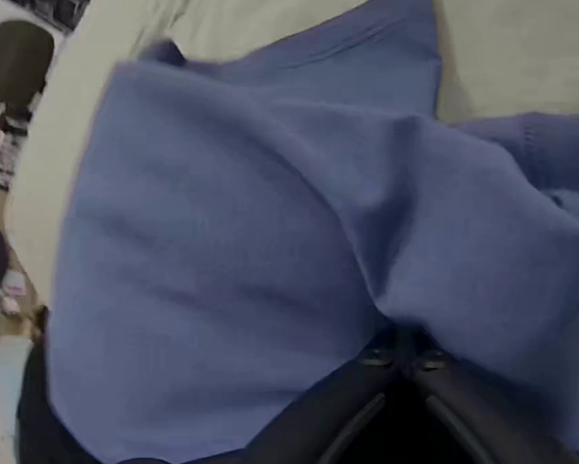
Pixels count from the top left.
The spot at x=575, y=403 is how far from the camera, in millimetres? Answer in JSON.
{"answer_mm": 69}
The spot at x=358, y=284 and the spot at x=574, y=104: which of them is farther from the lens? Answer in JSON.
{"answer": "spot at x=358, y=284"}
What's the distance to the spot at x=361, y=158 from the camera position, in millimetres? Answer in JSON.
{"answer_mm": 108}
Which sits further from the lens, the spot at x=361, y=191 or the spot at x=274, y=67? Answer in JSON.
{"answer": "spot at x=274, y=67"}
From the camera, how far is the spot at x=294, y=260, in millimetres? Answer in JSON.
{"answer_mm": 124}
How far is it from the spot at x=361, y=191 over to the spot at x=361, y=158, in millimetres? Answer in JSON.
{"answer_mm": 10}
